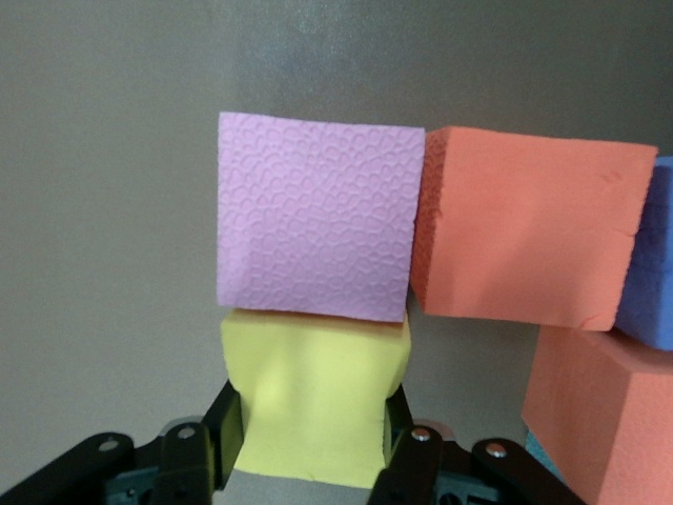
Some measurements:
How much more distant from the viewpoint is the spot at (137, 38) than the orange block at (526, 233)? (Unit: cm) A rough figure will do. Write numbers in words.
Four centimetres.
Depth to the pink block at (313, 215), please. (Unit: cm) A rough figure will do. Write numbers in words.
Twelve centimetres.
Camera distance of the yellow block at (313, 394)? (Unit: cm) A rough figure will do. Write numbers in words.
Thirteen centimetres.
What is the distance between the camera and the spot at (526, 204)? (Unit: cm) A rough figure will do. Write numbers in words.
Twelve centimetres.
I'd like to know the distance between the yellow block at (313, 394) and the pink block at (313, 215). (Unit: cm) A rough figure will do. Write numbers in words.
Six centimetres.
What's the length of the vector from the orange block at (526, 233) to the spot at (531, 16)? (Unit: cm) A rough figure will do. Write numbers in words.
Ten centimetres.
